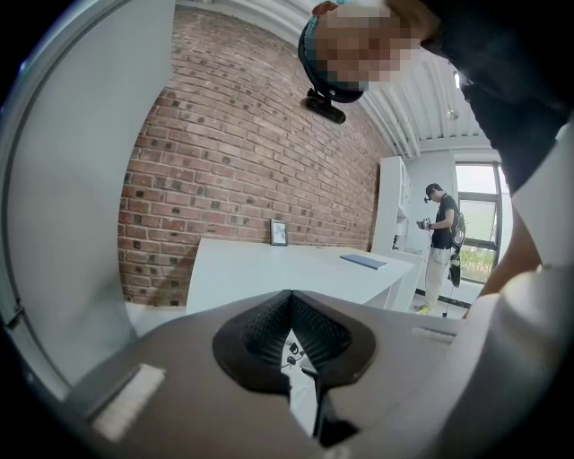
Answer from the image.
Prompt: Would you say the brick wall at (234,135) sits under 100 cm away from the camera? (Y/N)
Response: Y

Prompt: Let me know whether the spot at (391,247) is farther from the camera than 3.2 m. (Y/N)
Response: N

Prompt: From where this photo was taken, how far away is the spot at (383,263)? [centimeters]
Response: Somewhere near 60.7 cm.

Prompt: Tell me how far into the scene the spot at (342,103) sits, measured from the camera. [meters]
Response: Roughly 1.047 m.

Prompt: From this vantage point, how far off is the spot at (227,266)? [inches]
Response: Looks like 13.5 in.

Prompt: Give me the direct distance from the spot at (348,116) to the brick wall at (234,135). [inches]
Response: It's about 48.5 in.

